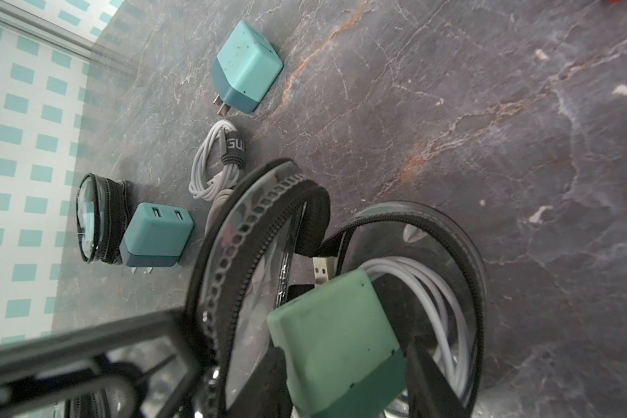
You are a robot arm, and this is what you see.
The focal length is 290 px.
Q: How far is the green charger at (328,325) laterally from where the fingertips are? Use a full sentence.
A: Seen from the wrist camera, the green charger at (328,325) is offset from the fingertips by 0.5 centimetres left.
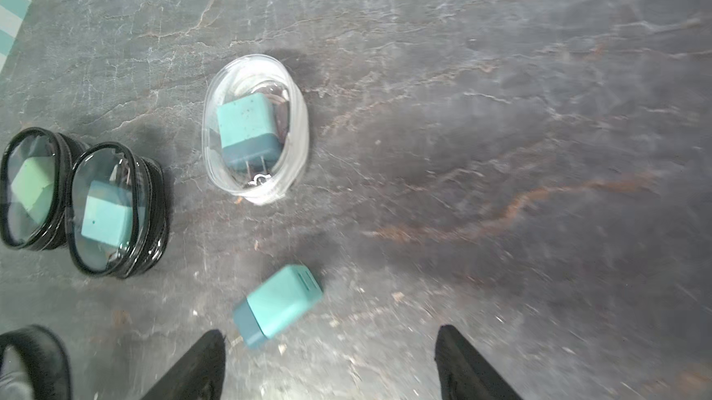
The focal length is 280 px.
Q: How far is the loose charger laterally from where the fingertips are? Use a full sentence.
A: Seen from the wrist camera, the loose charger is offset from the fingertips by 2.8 centimetres left.
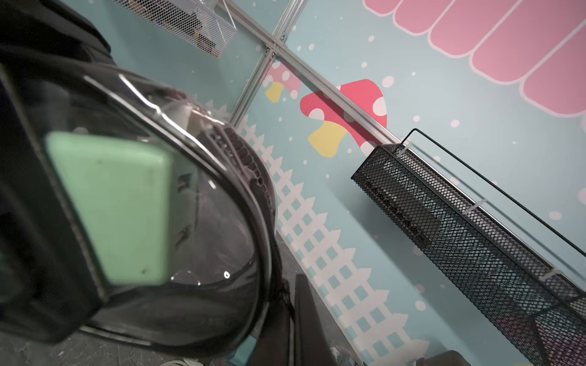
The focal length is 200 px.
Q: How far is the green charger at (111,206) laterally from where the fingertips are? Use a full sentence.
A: Seen from the wrist camera, the green charger at (111,206) is offset from the fingertips by 4.8 centimetres left.
